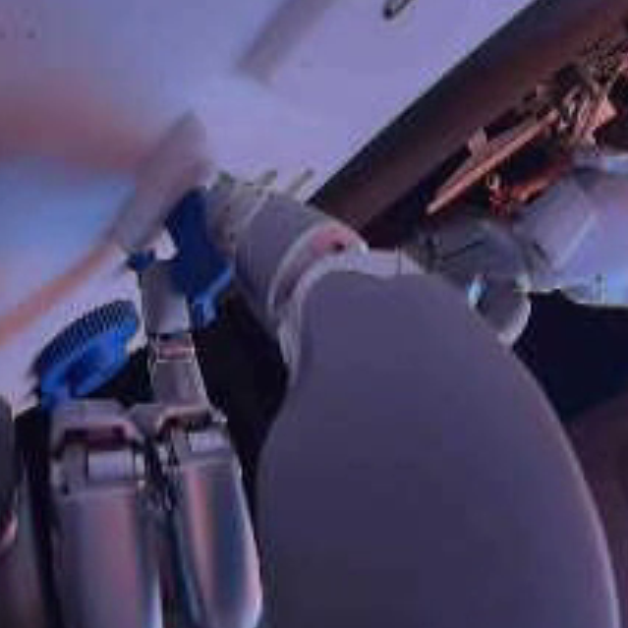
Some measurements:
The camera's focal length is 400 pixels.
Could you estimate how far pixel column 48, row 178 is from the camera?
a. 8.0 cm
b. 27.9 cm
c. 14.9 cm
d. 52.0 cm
a. 8.0 cm
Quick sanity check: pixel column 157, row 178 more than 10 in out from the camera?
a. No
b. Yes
a. No
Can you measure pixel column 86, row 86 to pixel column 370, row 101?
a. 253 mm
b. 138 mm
b. 138 mm
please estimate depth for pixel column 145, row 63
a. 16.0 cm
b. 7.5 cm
b. 7.5 cm
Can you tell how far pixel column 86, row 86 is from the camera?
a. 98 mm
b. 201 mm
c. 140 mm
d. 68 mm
d. 68 mm
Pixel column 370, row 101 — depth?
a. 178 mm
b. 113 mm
a. 178 mm
